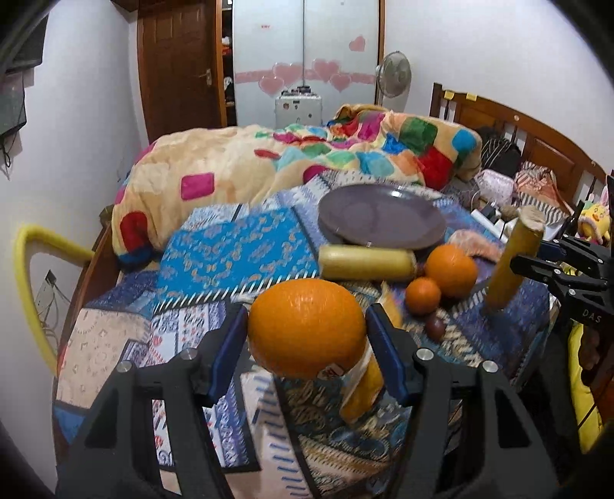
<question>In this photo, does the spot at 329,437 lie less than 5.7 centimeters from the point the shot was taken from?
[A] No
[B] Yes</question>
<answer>A</answer>
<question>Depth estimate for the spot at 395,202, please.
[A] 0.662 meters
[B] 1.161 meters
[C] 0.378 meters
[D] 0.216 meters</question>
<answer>C</answer>
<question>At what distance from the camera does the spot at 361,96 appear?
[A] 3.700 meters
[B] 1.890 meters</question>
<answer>B</answer>
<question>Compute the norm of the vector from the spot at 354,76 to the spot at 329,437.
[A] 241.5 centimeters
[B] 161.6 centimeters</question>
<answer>A</answer>
